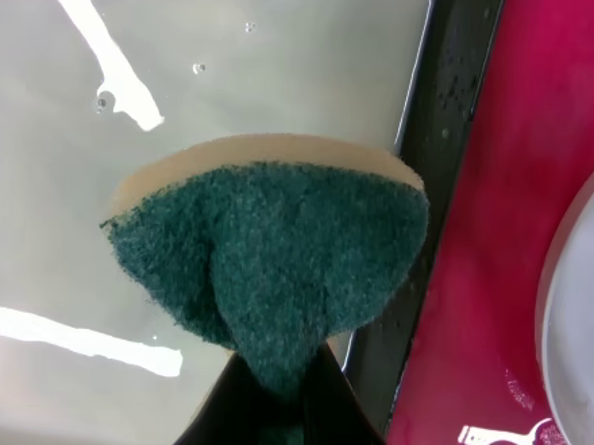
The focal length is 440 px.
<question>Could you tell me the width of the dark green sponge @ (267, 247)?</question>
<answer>4.1 centimetres.</answer>
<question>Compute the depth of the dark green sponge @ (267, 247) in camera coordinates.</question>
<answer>7.5 centimetres.</answer>
